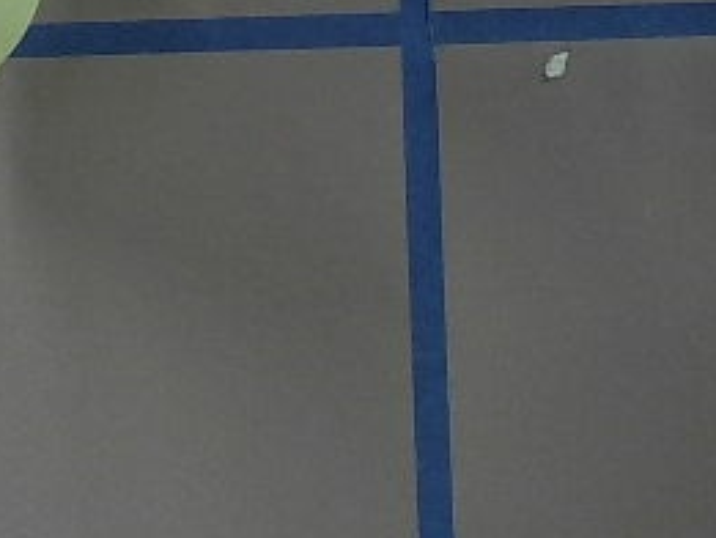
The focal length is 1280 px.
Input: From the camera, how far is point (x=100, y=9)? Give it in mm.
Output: The camera is 358 millimeters from point (x=100, y=9).
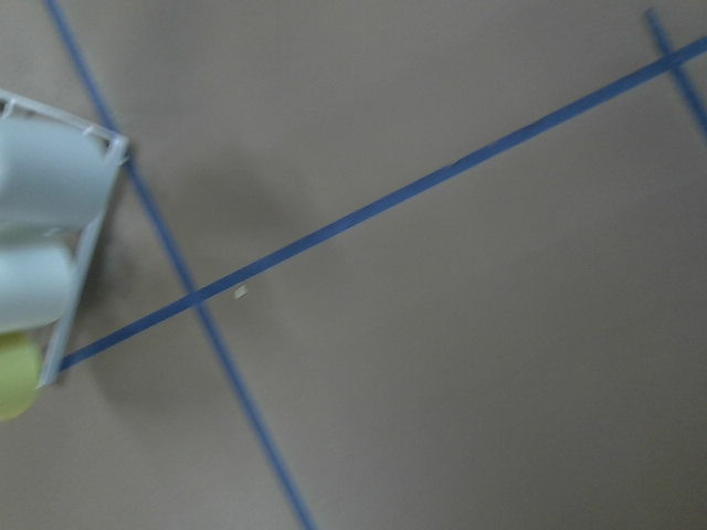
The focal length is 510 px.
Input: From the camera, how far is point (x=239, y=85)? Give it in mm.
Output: The camera is 403 millimeters from point (x=239, y=85).
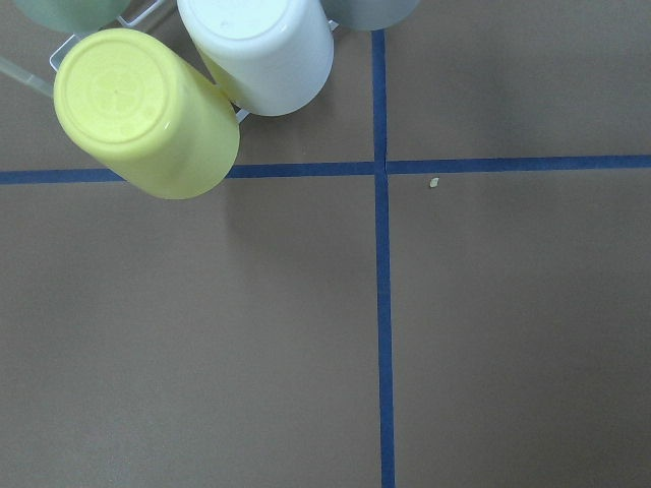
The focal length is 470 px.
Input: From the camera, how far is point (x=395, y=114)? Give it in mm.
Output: The camera is 351 millimeters from point (x=395, y=114).
